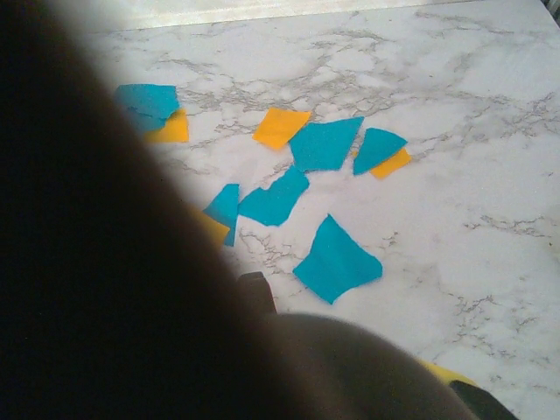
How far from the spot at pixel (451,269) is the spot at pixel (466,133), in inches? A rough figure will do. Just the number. 6
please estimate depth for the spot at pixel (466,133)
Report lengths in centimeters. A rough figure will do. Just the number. 37
